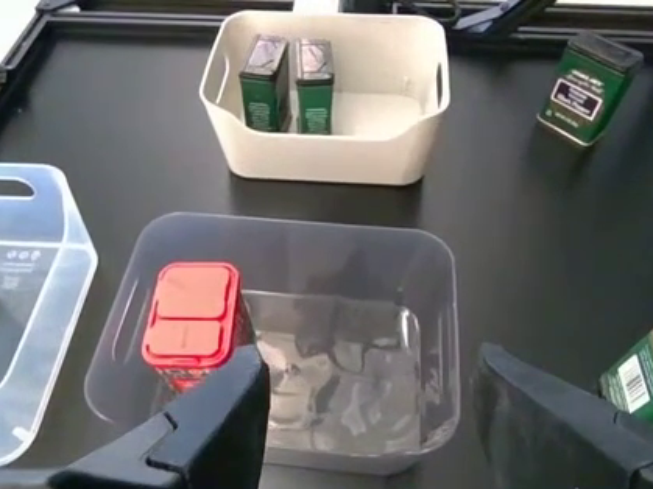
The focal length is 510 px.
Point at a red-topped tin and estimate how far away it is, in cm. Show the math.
Position in the image: (192, 320)
Edge pixels: (148, 317), (237, 317)
Apparent size = 237 - 148 = 89 px
Real size: about 5.0 cm
Depth = focal length * real size / apparent size = 510 * 5.0 / 89 = 28.7 cm
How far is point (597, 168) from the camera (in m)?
0.46
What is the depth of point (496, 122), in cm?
49.6
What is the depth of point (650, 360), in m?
0.28
